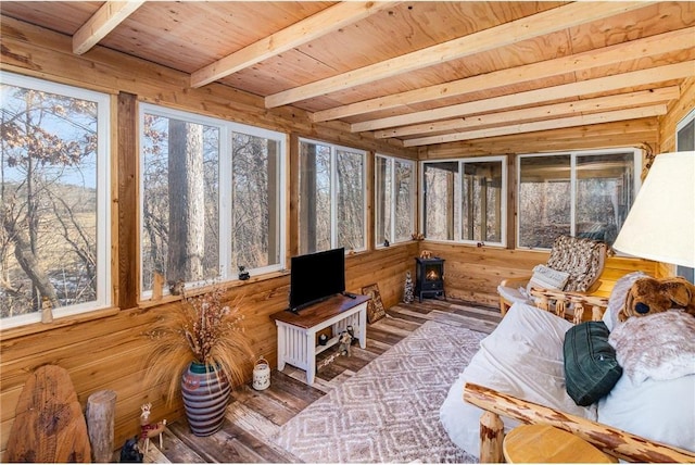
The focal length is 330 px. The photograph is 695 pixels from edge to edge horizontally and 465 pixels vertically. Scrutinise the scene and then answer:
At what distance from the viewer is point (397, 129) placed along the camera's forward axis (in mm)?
4234

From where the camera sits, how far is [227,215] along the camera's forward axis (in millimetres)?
2805

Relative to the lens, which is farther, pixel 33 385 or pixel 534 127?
pixel 534 127

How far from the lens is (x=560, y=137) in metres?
4.45

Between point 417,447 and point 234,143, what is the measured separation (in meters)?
2.68

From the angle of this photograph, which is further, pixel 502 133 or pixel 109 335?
pixel 502 133

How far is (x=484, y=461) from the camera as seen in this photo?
4.86 feet

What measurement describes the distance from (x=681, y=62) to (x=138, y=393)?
435 cm

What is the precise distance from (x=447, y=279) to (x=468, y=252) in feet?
1.88

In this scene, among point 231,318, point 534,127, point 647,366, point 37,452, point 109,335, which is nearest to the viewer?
point 647,366

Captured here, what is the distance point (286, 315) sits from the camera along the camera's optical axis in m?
3.03

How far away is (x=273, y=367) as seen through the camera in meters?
3.12

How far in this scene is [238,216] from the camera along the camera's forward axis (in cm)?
295

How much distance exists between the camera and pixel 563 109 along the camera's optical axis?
3.21 meters

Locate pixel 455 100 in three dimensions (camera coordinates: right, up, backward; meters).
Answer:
(1.02, 1.24, -3.12)

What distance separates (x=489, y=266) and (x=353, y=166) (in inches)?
103

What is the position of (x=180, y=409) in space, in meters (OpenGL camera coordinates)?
(-1.24, -1.31, -2.47)

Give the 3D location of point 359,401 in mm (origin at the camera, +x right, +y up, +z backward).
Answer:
(99, -1342, -2639)

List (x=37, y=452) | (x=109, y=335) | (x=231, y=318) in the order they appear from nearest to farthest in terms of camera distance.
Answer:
(x=37, y=452) < (x=109, y=335) < (x=231, y=318)

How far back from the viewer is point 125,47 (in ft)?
6.74

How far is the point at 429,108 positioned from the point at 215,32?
2.20m

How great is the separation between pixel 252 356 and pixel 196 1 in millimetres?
2438

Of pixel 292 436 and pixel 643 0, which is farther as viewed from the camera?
pixel 292 436
